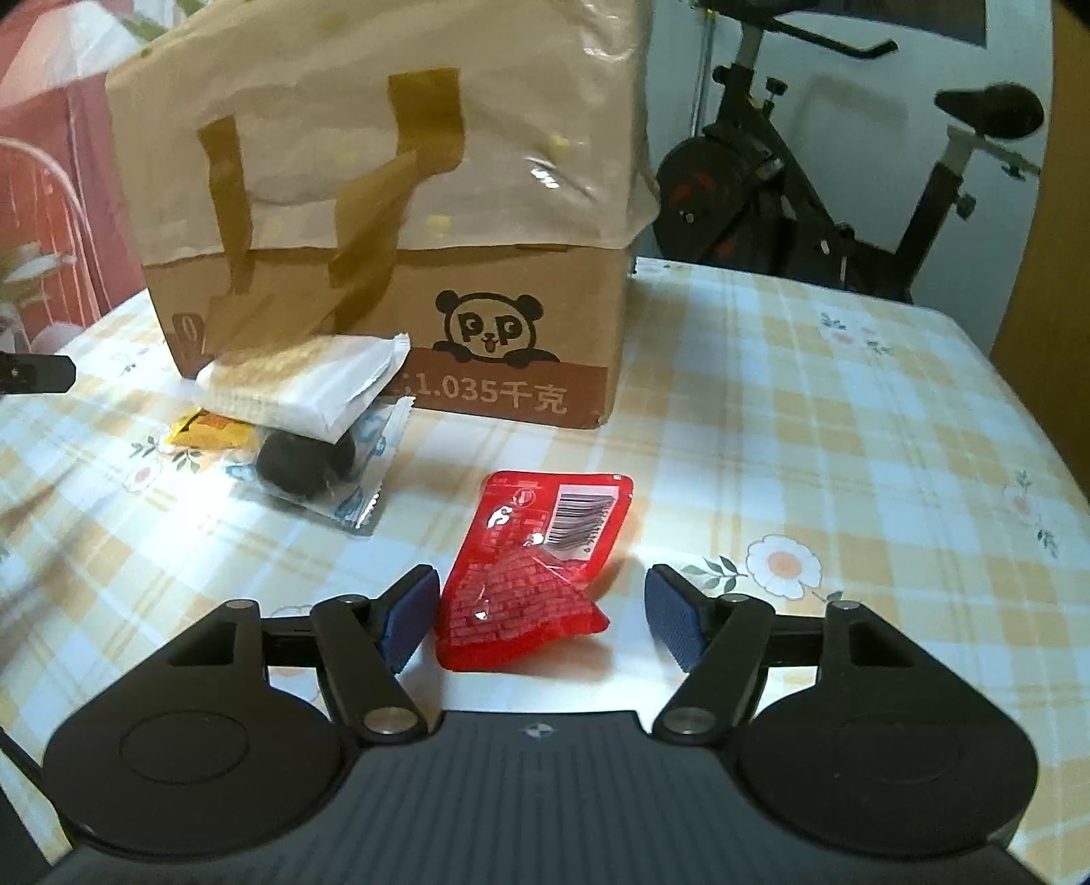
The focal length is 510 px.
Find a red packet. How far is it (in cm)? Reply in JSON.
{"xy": [535, 559], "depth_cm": 14.5}
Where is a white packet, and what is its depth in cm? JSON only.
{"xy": [307, 392], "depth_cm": 17.9}
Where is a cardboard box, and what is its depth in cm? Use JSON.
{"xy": [409, 225], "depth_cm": 18.3}
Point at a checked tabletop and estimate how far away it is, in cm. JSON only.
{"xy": [818, 443], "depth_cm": 22.4}
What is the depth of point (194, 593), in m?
0.165
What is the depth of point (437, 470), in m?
0.218
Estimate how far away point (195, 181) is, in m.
0.188
